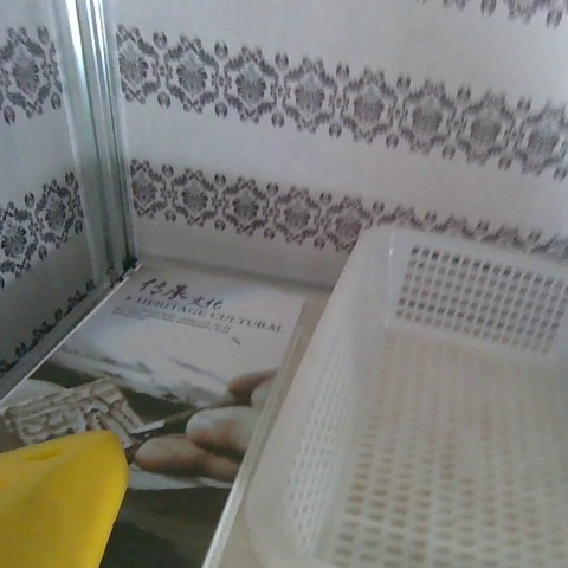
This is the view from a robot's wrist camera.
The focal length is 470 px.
Question: camera fixed. does the white basket located at (479, 438) move left or right to get centred horizontally?
(A) right
(B) left
Answer: B

Question: what side of the gripper is the booklet located at (160, 367) on, horizontally speaking, in this image?
(A) right
(B) left
Answer: B

